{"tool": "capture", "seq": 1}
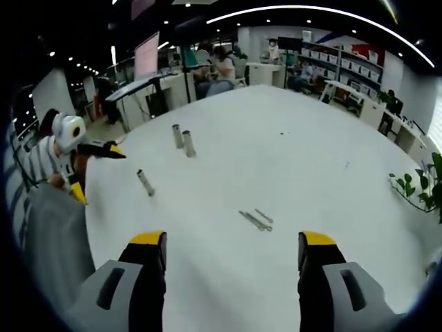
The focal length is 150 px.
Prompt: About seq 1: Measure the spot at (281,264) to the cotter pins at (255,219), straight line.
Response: 86 millimetres.

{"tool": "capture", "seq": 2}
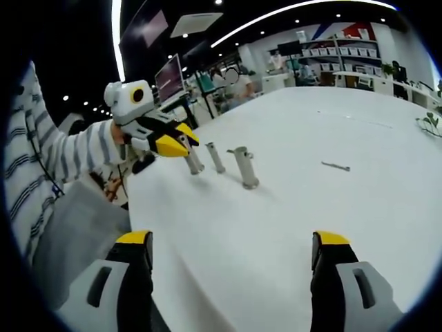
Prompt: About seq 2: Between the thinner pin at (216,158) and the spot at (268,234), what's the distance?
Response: 166 millimetres.

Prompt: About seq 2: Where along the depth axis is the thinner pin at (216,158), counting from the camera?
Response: 271 millimetres.

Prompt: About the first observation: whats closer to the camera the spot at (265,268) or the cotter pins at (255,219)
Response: The spot at (265,268).

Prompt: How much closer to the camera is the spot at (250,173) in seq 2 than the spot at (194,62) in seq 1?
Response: 1210 millimetres.

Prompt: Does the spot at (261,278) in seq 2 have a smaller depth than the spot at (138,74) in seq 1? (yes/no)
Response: Yes.

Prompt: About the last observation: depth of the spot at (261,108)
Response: 583 millimetres.

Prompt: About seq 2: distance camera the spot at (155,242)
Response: 189 millimetres.

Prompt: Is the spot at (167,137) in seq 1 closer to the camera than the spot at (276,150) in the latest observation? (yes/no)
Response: No.

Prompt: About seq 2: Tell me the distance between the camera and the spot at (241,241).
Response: 155 millimetres.

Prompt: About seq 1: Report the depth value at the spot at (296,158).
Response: 332 millimetres.

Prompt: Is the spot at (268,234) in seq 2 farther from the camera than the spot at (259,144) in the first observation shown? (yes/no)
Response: No.

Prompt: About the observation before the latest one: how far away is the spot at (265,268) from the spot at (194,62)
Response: 1971 millimetres.

